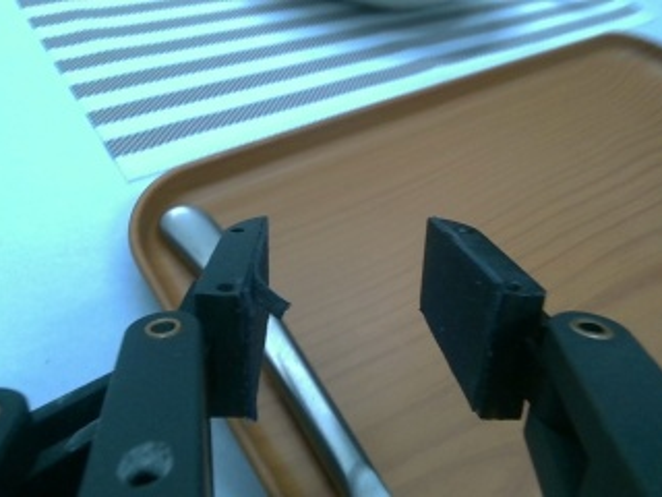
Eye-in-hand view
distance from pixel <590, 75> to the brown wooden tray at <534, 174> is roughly 129 mm
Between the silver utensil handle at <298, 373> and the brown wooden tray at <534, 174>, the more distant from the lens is the brown wooden tray.
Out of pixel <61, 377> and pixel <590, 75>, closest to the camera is pixel <61, 377>.
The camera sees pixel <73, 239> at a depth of 153 mm.
